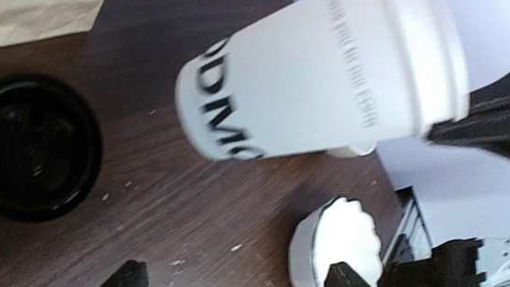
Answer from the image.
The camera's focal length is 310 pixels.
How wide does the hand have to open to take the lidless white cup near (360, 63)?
6.7 cm
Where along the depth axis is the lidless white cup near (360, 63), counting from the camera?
10.7 cm
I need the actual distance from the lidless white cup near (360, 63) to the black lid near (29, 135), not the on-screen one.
18.5 cm
